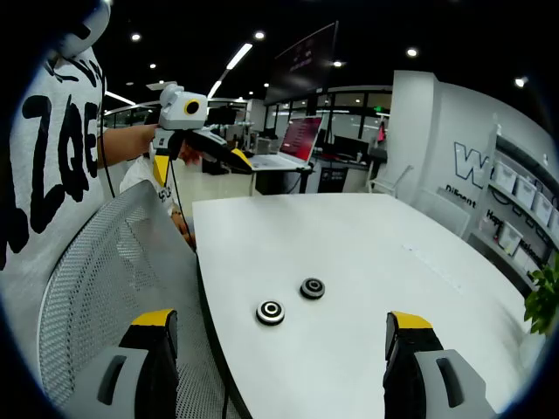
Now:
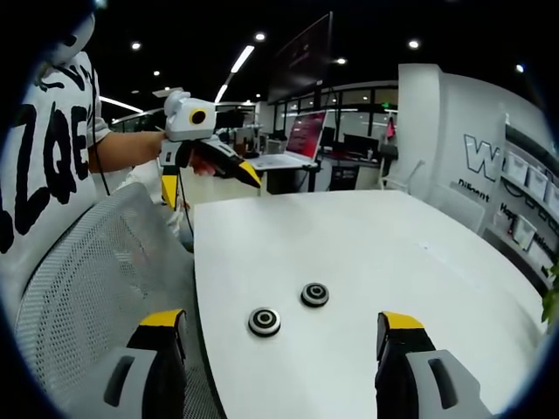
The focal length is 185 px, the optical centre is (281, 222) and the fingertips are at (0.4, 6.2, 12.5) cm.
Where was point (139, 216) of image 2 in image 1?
[148, 215]
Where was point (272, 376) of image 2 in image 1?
[279, 361]
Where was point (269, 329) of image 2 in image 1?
[275, 318]
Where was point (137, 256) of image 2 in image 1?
[148, 253]
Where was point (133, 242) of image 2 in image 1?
[144, 240]
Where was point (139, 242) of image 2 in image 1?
[149, 240]
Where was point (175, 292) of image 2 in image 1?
[183, 287]
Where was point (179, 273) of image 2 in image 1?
[184, 270]
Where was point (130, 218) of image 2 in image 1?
[140, 216]
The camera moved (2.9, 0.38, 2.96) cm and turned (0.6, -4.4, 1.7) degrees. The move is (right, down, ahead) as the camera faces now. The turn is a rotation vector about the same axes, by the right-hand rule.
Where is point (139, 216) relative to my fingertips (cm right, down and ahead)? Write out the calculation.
Match in image 1: (148, 215)
Lens distortion: too large to triangulate
Estimated depth ≈ 22.4 cm
Right of the camera ≈ -21.9 cm
Down from the camera ≈ -0.9 cm
Offset = (right, down, depth) − fingertips = (-21.9, -0.9, 22.4) − (0.4, 6.2, 12.5) = (-22.3, -7.1, 9.9) cm
Would closing now pinch that exact spot? no
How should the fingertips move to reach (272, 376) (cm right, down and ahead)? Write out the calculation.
Match in image 1: (279, 361)
Lens distortion: too large to triangulate
Estimated depth ≈ 16.2 cm
Right of the camera ≈ -1.1 cm
Down from the camera ≈ 18.1 cm
Offset = (right, down, depth) − fingertips = (-1.1, 18.1, 16.2) − (0.4, 6.2, 12.5) = (-1.5, 11.9, 3.7) cm
Would closing now pinch that exact spot? no
